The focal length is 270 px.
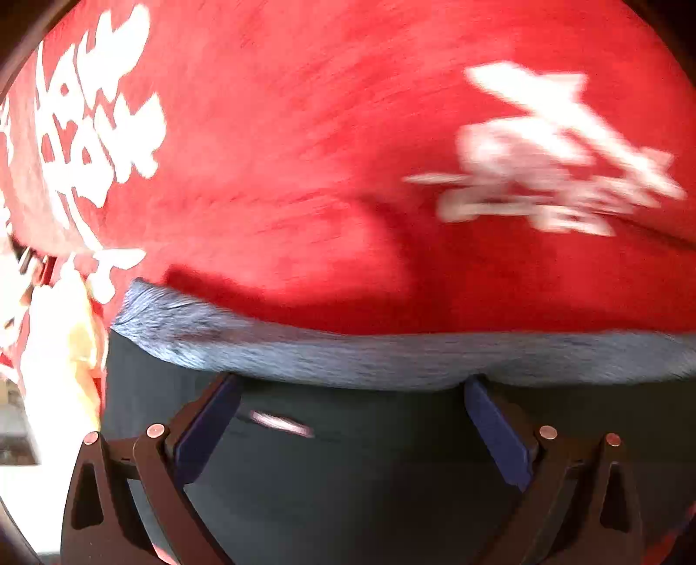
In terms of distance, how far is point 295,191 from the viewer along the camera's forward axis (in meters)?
0.12

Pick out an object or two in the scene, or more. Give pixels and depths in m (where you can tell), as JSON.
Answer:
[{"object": "red blanket", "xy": [326, 152]}, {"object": "blue-grey waistband strip", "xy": [348, 351], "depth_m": 0.122}]

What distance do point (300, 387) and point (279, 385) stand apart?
0.46 inches

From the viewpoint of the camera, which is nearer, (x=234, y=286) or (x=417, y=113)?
(x=417, y=113)

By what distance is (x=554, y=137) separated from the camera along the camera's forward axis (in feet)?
0.25

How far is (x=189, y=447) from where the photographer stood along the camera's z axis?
6.8cm

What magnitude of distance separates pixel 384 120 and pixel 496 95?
0.05 m

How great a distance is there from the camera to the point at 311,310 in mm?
156

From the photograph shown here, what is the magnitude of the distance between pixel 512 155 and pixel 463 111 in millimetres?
32

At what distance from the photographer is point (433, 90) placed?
76 millimetres

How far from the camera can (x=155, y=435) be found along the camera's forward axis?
0.06 meters

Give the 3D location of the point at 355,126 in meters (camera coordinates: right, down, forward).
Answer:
(0.002, -0.069, 0.094)

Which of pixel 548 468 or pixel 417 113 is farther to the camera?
pixel 417 113

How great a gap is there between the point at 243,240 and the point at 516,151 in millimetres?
151

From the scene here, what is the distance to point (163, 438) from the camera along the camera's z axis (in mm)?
64

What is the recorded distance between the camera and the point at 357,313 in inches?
6.02

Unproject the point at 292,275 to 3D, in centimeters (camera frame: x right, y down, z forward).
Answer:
(-3.5, -1.2, 15.9)

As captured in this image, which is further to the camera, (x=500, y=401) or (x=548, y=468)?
(x=500, y=401)
